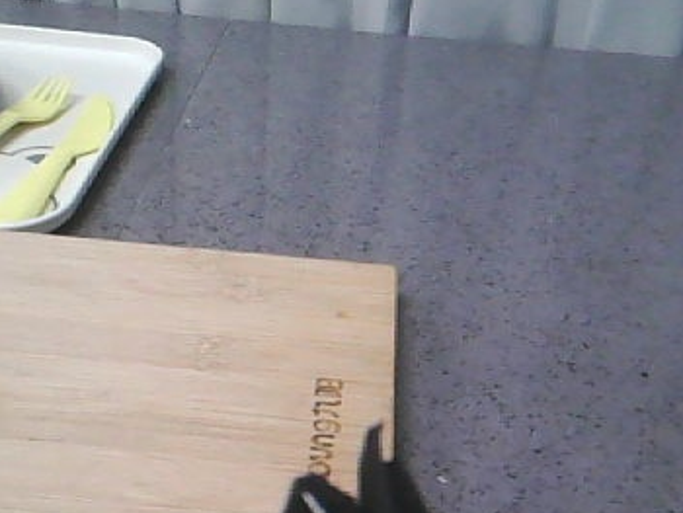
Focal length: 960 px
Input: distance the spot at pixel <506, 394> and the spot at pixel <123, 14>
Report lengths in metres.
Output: 0.500 metres or so.
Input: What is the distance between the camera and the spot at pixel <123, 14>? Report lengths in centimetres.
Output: 75.0 centimetres from the camera.
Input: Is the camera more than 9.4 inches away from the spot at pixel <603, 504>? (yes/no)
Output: Yes.
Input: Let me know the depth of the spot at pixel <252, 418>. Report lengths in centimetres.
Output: 33.0 centimetres, roughly.
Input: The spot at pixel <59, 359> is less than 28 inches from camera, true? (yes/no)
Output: Yes.
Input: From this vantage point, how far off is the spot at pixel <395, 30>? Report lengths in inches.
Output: Maybe 29.7 inches.
